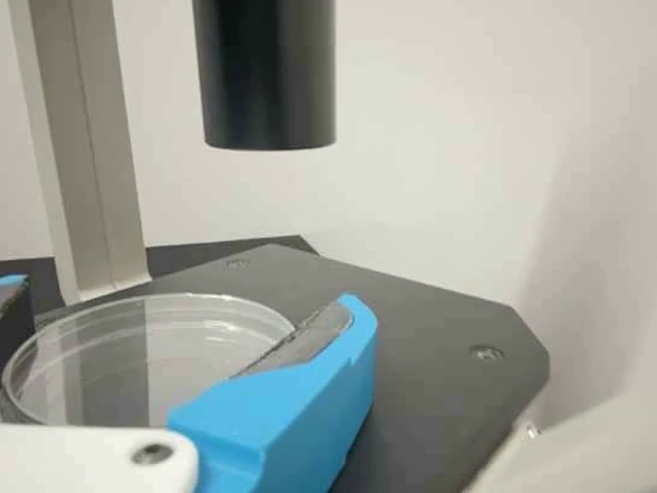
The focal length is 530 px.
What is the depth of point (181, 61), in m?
0.92
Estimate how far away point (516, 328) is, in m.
0.22
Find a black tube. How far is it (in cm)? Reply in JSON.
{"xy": [262, 20], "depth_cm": 16.0}
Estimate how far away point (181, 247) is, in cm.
101.9
